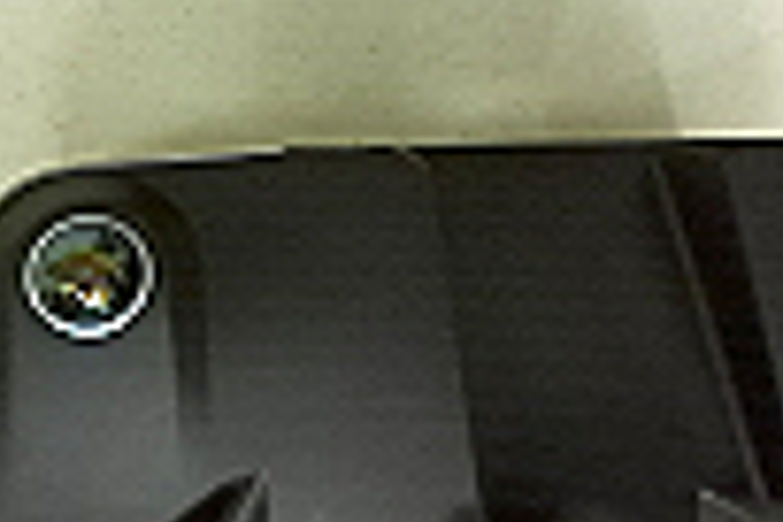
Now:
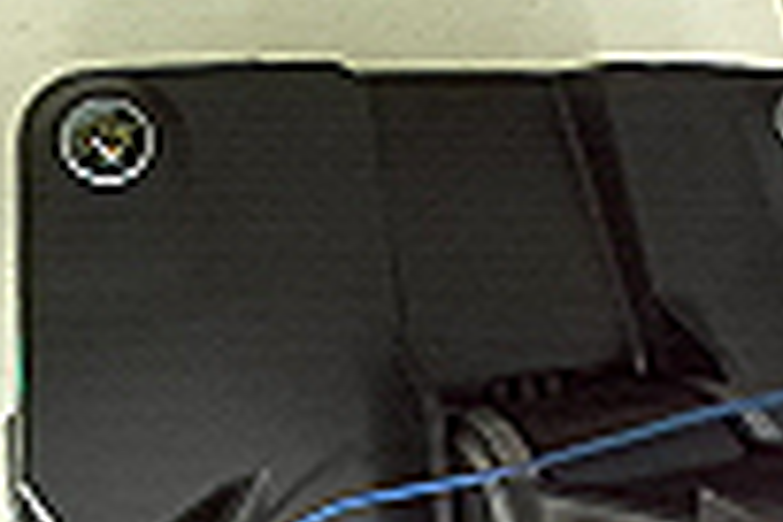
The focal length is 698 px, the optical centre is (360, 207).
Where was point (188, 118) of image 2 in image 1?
[195, 226]
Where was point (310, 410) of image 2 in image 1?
out of view
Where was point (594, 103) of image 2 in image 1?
[712, 191]
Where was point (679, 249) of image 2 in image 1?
out of view
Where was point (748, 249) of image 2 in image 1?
out of view
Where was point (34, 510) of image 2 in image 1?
out of view
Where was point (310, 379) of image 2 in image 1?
out of view
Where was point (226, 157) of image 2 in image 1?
[246, 281]
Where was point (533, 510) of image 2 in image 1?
out of view
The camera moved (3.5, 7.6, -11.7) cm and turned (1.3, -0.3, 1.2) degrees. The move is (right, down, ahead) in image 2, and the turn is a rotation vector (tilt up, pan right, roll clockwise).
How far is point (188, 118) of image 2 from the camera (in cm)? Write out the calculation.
Match in image 1: (195, 226)
Lens distortion: small
Corrected for the turn = (195, 226) rotated by (-1.3, 0.3, -1.2) degrees = (199, 245)
Parallax in y = 245 - 118 = 127 px
Pixels from centre = 245 - 207 = 38 px
Depth = (focal length * move down - pixels from centre * move ahead) / parallax = (698 * 7.6 - 38 * (-11.7)) / 127 = (5304.8 - (-444.6)) / 127 = 5749.4 / 127 = 45.3 cm
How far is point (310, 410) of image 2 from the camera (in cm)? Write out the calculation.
Match in image 1: out of view, so can't triangulate
Depth: about 41.5 cm
